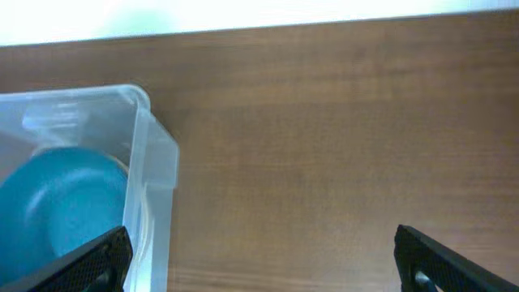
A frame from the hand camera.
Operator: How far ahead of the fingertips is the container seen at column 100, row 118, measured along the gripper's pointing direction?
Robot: 0.235 metres
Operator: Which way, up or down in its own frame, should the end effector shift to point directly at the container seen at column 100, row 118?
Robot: down
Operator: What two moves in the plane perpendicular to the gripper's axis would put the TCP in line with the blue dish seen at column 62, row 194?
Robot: 0.272 metres left / 0.140 metres down
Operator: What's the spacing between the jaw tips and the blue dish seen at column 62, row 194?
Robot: 0.380 metres
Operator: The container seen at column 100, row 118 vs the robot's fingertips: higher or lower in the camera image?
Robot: higher
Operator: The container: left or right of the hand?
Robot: left
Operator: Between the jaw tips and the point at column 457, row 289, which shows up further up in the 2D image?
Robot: the jaw tips
